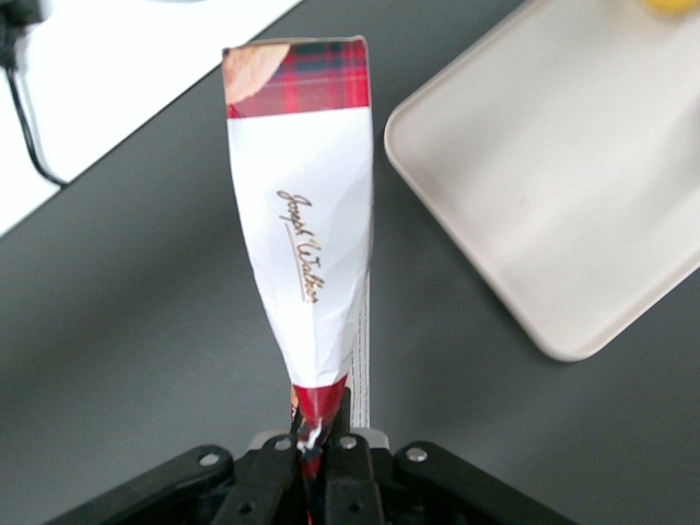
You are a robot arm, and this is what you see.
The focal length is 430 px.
The cream tray at (546, 186) closer than 10 cm to the lens? Write 1 for yes and 0 for no.
0
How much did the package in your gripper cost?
I can't tell its price from what I see.
Tell me how far into the scene the box at (301, 235) sits, measured from the camera. Measure in centimetres. Just the number.
11.3
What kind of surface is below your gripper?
A plain dark grey surface
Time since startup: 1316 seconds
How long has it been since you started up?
1316 seconds
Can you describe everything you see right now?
My black gripper is holding a white package with red tartan at its far end and the signature 'Joseph Walker' on it. A shallow off-white tray lies to the right on a dark grey surface, with a bit of something yellow at the top edge. At the upper left there is a bright white area with a black cable.
